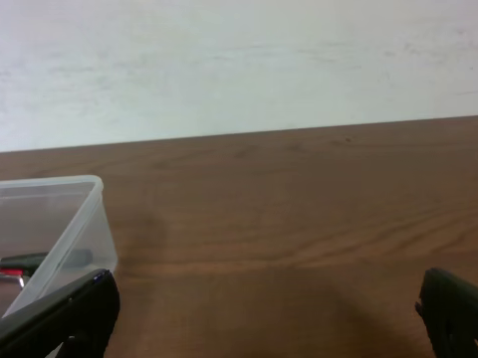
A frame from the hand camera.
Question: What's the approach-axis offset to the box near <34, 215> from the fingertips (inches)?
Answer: about 7.9 inches

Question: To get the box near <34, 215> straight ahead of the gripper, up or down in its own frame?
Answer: down

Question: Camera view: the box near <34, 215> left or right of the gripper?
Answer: left

